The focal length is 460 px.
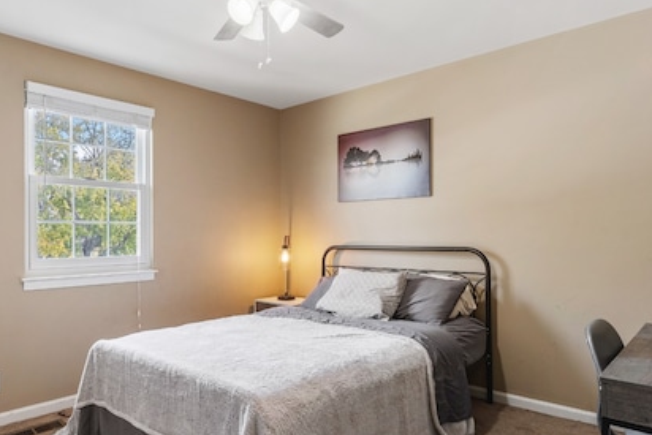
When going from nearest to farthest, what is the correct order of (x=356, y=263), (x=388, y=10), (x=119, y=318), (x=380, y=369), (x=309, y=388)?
(x=309, y=388), (x=380, y=369), (x=388, y=10), (x=119, y=318), (x=356, y=263)

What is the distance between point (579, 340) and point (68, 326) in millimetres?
3510

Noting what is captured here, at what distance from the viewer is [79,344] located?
324 cm

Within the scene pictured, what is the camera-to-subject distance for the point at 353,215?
4.24 metres

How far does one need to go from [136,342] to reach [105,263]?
1231mm

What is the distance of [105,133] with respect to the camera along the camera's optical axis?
3.51m

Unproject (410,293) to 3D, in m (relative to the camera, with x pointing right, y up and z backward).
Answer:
(0.60, -0.56, -3.37)

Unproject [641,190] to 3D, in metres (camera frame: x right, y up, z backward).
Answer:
(1.88, 0.15, -2.90)

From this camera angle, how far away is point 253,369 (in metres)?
2.03

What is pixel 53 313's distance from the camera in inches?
123

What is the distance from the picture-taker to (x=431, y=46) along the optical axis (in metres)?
3.37

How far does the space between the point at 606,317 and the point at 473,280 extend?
86cm

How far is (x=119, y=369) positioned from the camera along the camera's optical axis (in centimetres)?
234

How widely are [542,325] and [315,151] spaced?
8.18 ft

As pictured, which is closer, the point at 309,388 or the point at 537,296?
the point at 309,388

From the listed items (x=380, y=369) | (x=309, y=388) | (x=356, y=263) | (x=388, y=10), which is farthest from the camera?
(x=356, y=263)

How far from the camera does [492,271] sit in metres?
3.44

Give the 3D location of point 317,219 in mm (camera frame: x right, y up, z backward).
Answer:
(-96, -25, -4528)

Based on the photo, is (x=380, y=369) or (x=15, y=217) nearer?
(x=380, y=369)

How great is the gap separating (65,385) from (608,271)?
12.2ft

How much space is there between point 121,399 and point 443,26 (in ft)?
9.53

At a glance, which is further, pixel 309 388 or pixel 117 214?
pixel 117 214

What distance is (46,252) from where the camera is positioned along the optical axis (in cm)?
315
